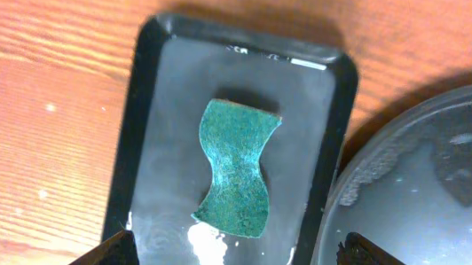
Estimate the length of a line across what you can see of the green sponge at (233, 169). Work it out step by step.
Real size ≈ 11.4 cm
Edges: (225, 231), (242, 106)
Apparent size = √((242 − 225)² + (231 − 106)²) = 126 px
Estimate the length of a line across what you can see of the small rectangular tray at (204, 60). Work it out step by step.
Real size ≈ 18.9 cm
Edges: (118, 150), (326, 194)
Apparent size = √((326 − 118)² + (194 − 150)²) = 213 px
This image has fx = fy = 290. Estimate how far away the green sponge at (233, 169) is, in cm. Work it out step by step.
Distance from the camera = focal length × real size / apparent size = 290 × 11.4 / 126 = 26.2 cm
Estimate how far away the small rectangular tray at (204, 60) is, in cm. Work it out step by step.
Distance from the camera = focal length × real size / apparent size = 290 × 18.9 / 213 = 25.7 cm
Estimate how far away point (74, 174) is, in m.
0.29
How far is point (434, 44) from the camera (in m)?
0.27
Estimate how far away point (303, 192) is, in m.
0.28
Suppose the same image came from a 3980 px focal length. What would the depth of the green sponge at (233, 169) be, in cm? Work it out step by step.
Distance from the camera = focal length × real size / apparent size = 3980 × 11.4 / 126 = 360.1 cm
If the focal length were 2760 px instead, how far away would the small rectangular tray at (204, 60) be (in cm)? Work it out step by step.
Distance from the camera = focal length × real size / apparent size = 2760 × 18.9 / 213 = 244.9 cm
